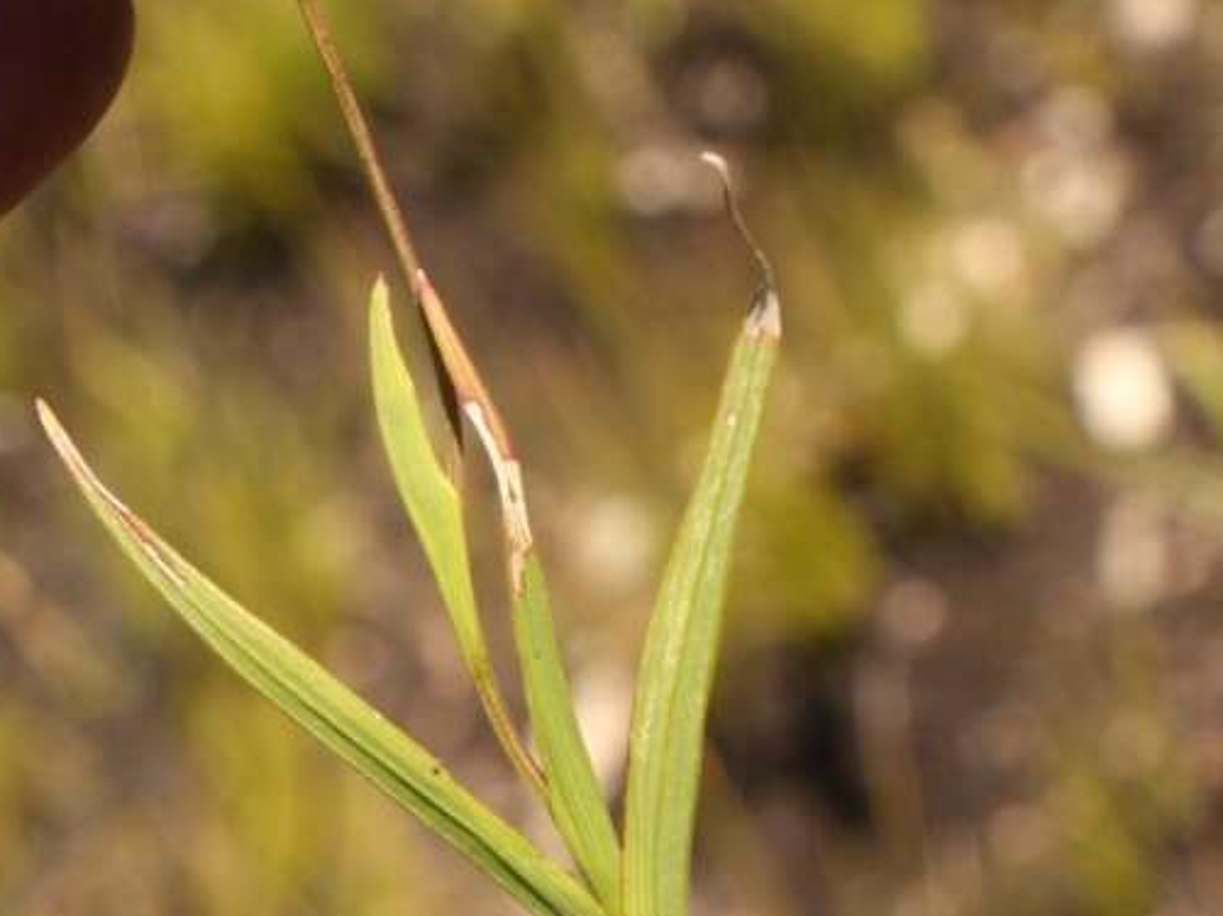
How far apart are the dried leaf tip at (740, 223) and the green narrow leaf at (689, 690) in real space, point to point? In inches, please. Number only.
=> 1.2
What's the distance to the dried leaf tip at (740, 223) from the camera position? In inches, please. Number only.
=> 9.8
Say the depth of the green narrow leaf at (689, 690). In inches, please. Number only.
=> 9.8
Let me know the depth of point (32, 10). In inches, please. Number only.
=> 13.7
